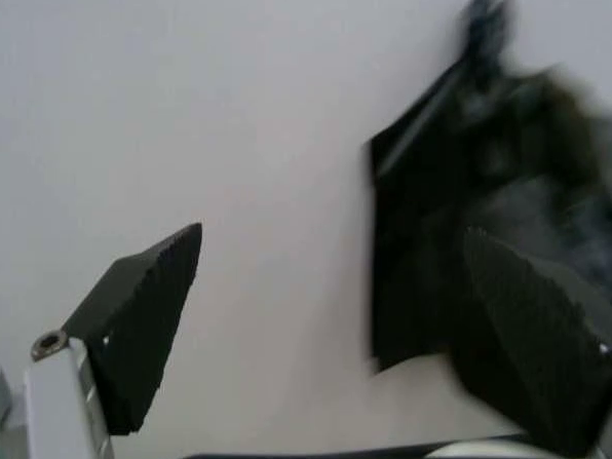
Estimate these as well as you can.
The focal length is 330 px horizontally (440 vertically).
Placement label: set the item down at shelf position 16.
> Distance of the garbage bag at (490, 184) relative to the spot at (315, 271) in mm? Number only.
264
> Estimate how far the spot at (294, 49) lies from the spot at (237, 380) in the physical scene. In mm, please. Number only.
374
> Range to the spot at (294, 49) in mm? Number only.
441
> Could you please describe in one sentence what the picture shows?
The picture shows a close view from a gripper with two dark fingers, facing a plain pale surface and a crumpled, shiny black item that is out of focus on the right.
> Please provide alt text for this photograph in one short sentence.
A blurred, dark, plastic-like item appears against a pale surface, with dark gripper fingers at the lower edges.
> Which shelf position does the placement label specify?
Shelf position 16.
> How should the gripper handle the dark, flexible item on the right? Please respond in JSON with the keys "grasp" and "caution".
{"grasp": "Pinch a gathered fold of the material between the two fingers.", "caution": "Lift slowly, as thin material may slip or tear."}
